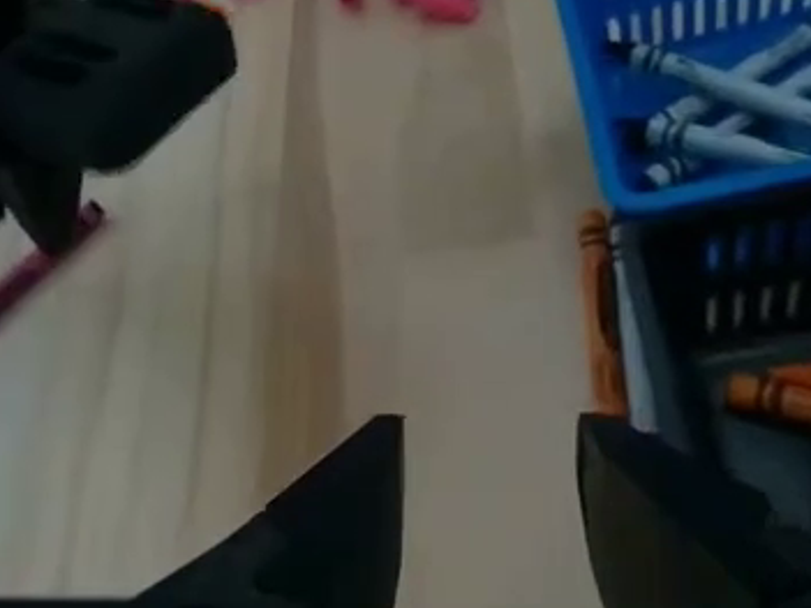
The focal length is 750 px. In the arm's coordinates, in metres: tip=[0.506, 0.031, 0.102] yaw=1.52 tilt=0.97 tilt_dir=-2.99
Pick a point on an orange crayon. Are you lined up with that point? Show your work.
Orange crayon: at (601, 317)
Where the gripper would land if lowered vertically: (586, 604)
Error right in the image ≈ 0.013 m
Error up in the image ≈ 0.074 m
Image right, in the arm's axes = (cos(yaw), sin(yaw)) = (cos(1.52), sin(1.52)) = (0.051, 0.999)
Image up, in the arm's axes = (-sin(yaw), cos(yaw)) = (-0.999, 0.051)
Move = error right · image right + error up · image up = 0.013 · (0.051, 0.999) + 0.074 · (-0.999, 0.051) = (-0.073, 0.017) m
Target = tip + move = (0.506, 0.031) + (-0.073, 0.017) = (0.433, 0.048) m
Distance to move = √((-0.073)² + 0.017²) = 0.075 m
Lined up (within 0.02 m)? 0.075 ≥ 0.02, so no
